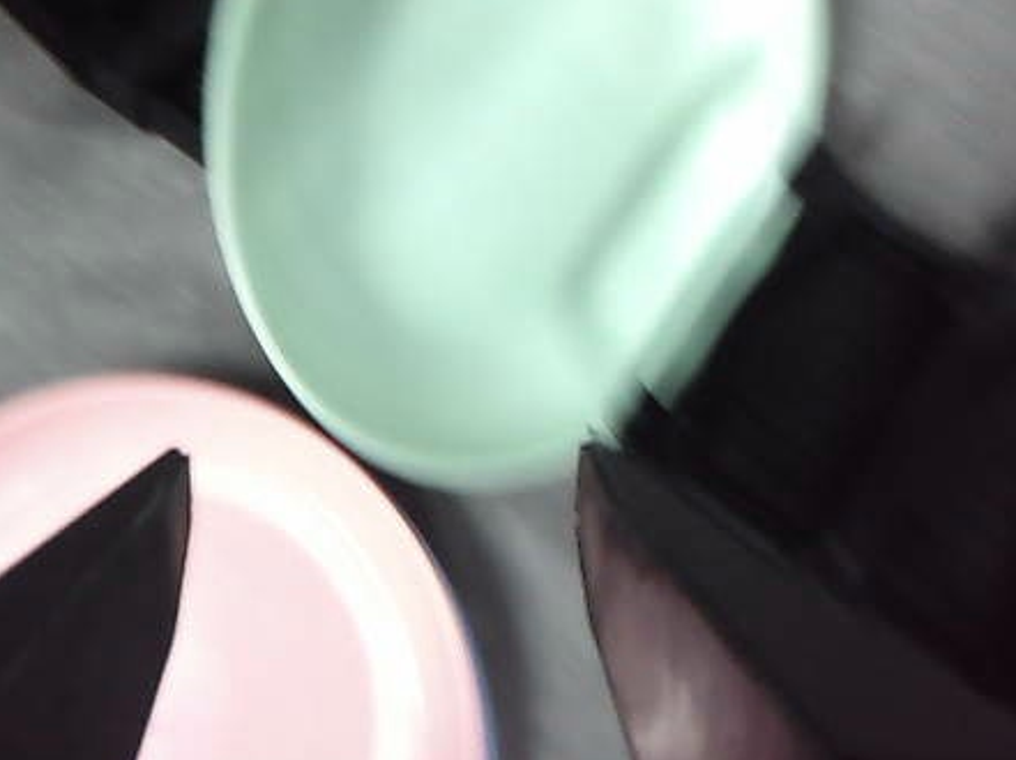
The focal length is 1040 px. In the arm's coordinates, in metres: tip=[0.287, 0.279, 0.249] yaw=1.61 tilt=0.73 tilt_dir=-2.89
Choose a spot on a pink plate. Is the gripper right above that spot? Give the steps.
Pink plate: pixel (321, 666)
Spot straight below the gripper: (501, 555)
Error right in the picture: about -0.055 m
Error up in the picture: about -0.033 m
Picture right, in the arm's axes = (cos(yaw), sin(yaw)) = (cos(1.61), sin(1.61)) = (-0.039, 0.999)
Picture up, in the arm's axes = (-sin(yaw), cos(yaw)) = (-0.999, -0.039)
Move = error right * picture right + error up * picture up = -0.055 * (-0.039, 0.999) + (-0.033) * (-0.999, -0.039) = (0.035, -0.054) m
New position = tip + move = (0.287, 0.279) + (0.035, -0.054) = (0.322, 0.225) m
Length of the move = sqrt(0.035^2 + (-0.054)^2) = 0.064 m
Lined up (within 0.02 m)? 0.064 >= 0.02, so no
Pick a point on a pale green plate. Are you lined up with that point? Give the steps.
Pale green plate: pixel (514, 79)
Spot straight below the gripper: (501, 555)
Error right in the picture: about 0.013 m
Error up in the picture: about 0.125 m
Picture right, in the arm's axes = (cos(yaw), sin(yaw)) = (cos(1.61), sin(1.61)) = (-0.039, 0.999)
Picture up, in the arm's axes = (-sin(yaw), cos(yaw)) = (-0.999, -0.039)
Move = error right * picture right + error up * picture up = 0.013 * (-0.039, 0.999) + 0.125 * (-0.999, -0.039) = (-0.125, 0.008) m
New position = tip + move = (0.287, 0.279) + (-0.125, 0.008) = (0.162, 0.287) m
Length of the move = sqrt((-0.125)^2 + 0.008^2) = 0.125 m
Lined up (within 0.02 m)? 0.125 >= 0.02, so no
